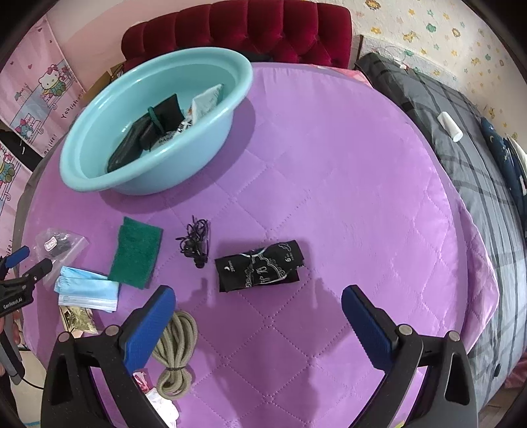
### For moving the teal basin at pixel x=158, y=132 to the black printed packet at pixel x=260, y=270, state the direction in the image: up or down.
down

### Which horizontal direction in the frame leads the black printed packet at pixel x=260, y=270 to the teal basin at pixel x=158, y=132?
left

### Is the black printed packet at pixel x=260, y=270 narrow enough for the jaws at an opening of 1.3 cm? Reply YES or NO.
NO

